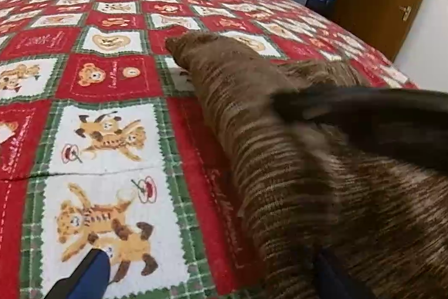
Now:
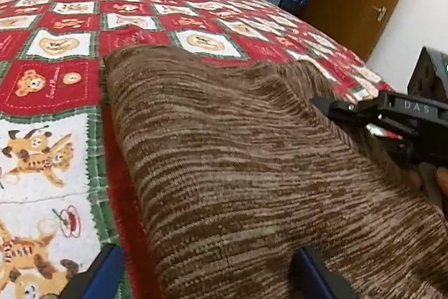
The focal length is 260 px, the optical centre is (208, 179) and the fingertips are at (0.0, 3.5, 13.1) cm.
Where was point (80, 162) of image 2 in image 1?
[154, 142]
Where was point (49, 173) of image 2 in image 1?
[125, 151]
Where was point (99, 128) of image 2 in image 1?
[166, 115]
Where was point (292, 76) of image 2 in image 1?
[338, 74]
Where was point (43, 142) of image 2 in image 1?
[115, 125]
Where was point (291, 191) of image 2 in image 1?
[347, 172]
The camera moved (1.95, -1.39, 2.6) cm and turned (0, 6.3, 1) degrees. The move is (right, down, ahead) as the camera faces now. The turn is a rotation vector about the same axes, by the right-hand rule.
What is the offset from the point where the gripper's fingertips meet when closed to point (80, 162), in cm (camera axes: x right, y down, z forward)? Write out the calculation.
In image 1: (154, 142)
Lens distortion: too large to triangulate
Estimated depth ≈ 14.3 cm
Right of the camera ≈ -7.7 cm
Down from the camera ≈ -1.0 cm
From the fingertips = (right, down, depth) - fingertips = (-7.7, -1.0, 14.3) - (0.0, 3.5, 13.1) = (-7.7, -4.5, 1.2) cm
Between the fingers? no
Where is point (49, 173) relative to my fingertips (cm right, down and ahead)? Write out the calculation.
In image 1: (125, 151)
Lens distortion: too large to triangulate
Estimated depth ≈ 13.0 cm
Right of the camera ≈ -9.2 cm
Down from the camera ≈ -0.3 cm
From the fingertips = (right, down, depth) - fingertips = (-9.2, -0.3, 13.0) - (0.0, 3.5, 13.1) = (-9.2, -3.8, -0.1) cm
Between the fingers? no
